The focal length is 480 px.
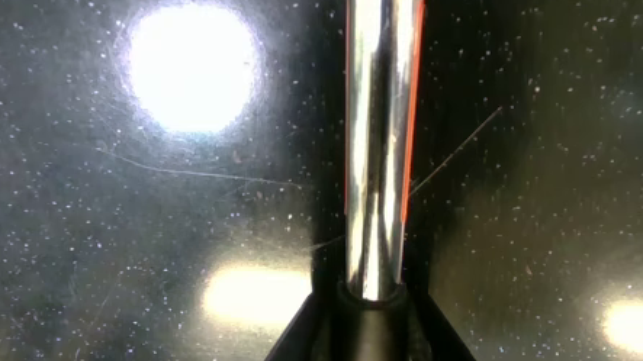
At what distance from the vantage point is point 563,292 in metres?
0.09

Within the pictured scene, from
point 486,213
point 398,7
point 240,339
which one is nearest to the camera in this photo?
point 398,7

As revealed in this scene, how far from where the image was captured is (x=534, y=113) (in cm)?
7.8

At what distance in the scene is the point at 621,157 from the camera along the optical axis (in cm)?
8.0

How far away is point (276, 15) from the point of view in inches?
3.00

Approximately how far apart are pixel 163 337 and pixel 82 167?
0.140ft

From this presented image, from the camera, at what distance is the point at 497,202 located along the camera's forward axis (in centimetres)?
8.6

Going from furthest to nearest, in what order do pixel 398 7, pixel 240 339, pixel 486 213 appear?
pixel 240 339 → pixel 486 213 → pixel 398 7

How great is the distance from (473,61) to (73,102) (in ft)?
0.23

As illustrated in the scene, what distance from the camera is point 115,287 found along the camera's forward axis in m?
0.11

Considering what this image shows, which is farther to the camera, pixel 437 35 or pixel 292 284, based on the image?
pixel 292 284

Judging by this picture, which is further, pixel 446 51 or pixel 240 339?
pixel 240 339

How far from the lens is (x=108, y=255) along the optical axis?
0.10m

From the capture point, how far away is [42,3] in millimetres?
80

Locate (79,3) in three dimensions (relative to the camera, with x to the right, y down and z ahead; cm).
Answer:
(-3.9, -2.9, 8.0)

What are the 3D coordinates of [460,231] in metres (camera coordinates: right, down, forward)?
(0.027, 0.010, 0.090)

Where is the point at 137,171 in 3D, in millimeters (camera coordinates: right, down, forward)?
(-34, -2, 93)

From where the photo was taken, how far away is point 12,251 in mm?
106

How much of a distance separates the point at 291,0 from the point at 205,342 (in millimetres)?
77

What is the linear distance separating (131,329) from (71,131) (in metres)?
0.05

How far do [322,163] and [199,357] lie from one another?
0.06 meters

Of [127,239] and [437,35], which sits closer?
[437,35]

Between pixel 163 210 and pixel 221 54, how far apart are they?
0.03 metres
